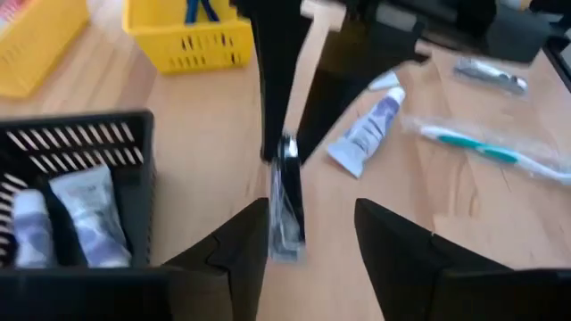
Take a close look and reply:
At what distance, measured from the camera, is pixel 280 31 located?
0.357 feet

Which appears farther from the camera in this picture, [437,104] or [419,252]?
[437,104]

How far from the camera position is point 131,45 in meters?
0.30

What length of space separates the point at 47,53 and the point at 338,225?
302 millimetres

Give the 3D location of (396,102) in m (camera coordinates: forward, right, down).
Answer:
(0.263, 0.099, -0.055)

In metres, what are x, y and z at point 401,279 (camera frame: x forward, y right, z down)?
(0.072, 0.029, 0.029)

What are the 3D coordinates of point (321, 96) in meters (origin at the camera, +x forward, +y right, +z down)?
(0.142, 0.017, -0.033)

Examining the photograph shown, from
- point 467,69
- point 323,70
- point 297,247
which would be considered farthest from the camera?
point 467,69

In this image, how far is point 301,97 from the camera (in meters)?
0.28

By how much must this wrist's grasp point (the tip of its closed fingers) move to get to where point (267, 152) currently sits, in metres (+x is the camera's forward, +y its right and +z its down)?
(0.036, -0.020, -0.024)

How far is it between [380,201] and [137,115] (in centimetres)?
18.9

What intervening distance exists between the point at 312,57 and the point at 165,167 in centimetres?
19.0

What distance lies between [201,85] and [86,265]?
17.6 centimetres

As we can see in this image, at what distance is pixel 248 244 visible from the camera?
0.242ft

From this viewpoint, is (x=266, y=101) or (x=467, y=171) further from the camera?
(x=467, y=171)

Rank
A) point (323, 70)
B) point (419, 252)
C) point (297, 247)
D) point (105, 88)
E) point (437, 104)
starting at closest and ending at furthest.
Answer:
1. point (419, 252)
2. point (297, 247)
3. point (323, 70)
4. point (105, 88)
5. point (437, 104)

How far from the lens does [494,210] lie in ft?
0.77

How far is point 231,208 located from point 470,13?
183 mm

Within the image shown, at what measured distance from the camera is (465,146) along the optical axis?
0.858 feet

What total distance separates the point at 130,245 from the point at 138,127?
3.17 inches

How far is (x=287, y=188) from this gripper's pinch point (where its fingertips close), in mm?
24

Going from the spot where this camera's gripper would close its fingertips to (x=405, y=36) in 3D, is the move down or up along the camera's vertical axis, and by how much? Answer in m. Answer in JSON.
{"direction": "up", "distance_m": 0.071}

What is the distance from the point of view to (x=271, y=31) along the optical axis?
0.11 m

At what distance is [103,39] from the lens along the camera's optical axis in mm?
301

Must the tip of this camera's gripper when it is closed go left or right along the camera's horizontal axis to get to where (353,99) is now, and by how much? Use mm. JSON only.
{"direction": "right", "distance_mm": 21}

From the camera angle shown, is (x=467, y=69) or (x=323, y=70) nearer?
(x=323, y=70)

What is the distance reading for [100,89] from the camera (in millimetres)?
266
